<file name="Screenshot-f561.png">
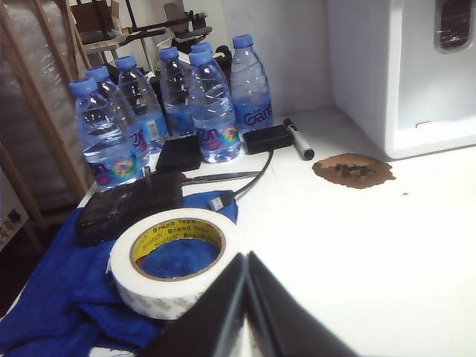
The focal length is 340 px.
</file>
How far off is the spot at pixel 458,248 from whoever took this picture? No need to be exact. Roughly 302 mm from the viewpoint.
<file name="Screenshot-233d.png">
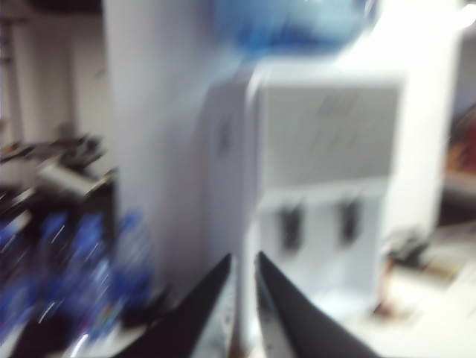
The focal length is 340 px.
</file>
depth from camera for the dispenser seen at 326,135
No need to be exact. Depth: 479 mm.
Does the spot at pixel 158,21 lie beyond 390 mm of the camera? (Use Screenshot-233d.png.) Yes.
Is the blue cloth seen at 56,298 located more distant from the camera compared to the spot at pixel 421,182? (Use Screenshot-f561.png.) No.
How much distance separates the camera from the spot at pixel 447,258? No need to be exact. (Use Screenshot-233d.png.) Around 734 mm.
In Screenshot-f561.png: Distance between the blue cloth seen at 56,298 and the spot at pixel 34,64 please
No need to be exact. Just about 1720 mm.
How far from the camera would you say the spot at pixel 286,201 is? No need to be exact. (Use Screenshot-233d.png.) Depth: 480 mm.
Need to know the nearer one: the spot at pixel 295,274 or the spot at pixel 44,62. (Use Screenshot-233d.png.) The spot at pixel 295,274 is in front.
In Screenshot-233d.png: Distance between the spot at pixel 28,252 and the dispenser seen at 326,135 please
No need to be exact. About 548 mm.
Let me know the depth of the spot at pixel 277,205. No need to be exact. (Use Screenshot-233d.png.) The depth is 499 mm.
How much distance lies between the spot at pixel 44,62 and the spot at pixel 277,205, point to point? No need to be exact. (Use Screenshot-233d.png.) Best guess: 3113 mm.
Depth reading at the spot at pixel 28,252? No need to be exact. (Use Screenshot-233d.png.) The spot at pixel 28,252 sits about 601 mm away.
